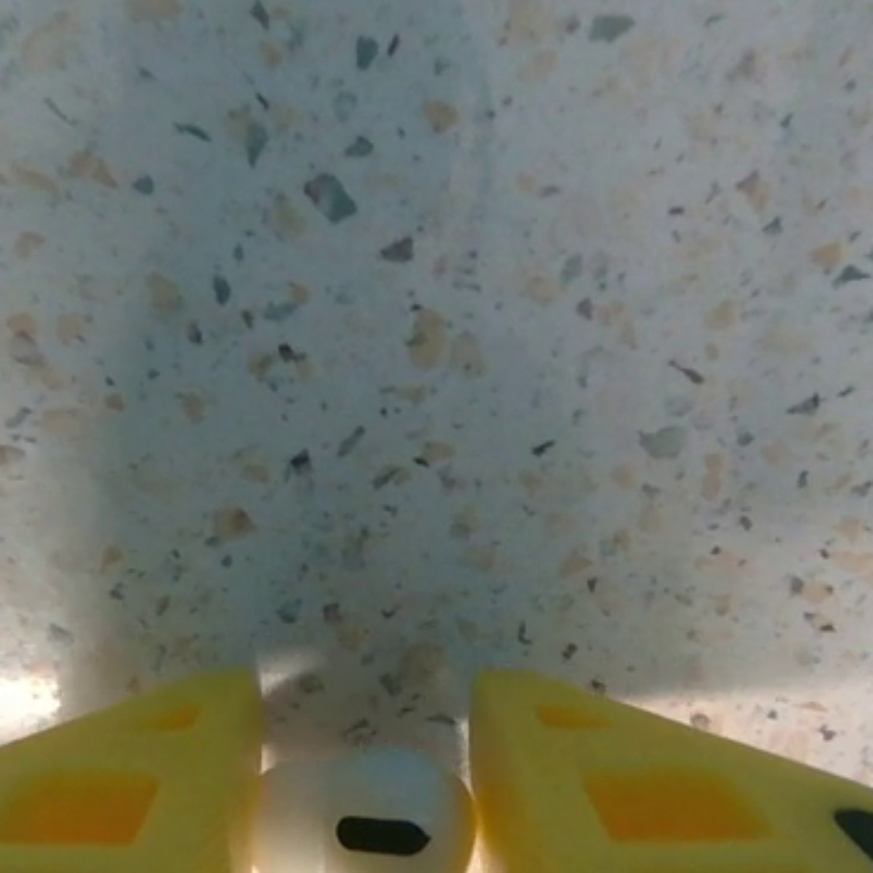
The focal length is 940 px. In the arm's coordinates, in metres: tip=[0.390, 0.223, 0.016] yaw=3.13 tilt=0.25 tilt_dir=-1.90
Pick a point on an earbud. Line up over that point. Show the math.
Earbud: at (360, 828)
Going straight down, the gripper lands at: (364, 714)
Gap right in the picture ≈ -0.001 m
Gap up in the picture ≈ -0.005 m
Picture right, in the arm's axes = (cos(yaw), sin(yaw)) = (cos(3.13), sin(3.13)) = (-1.000, 0.012)
Picture up, in the arm's axes = (-sin(yaw), cos(yaw)) = (-0.012, -1.000)
Move = gap right × picture right + gap up × picture up = -0.001 × (-1.000, 0.012) + (-0.005) × (-0.012, -1.000) = (0.001, 0.005) m
New position = tip + move = (0.390, 0.223) + (0.001, 0.005) = (0.391, 0.228) m
Length of the move = √(0.001² + 0.005²) = 0.005 m
Already lined up (within 0.02 m)? 0.005 < 0.02, so yes
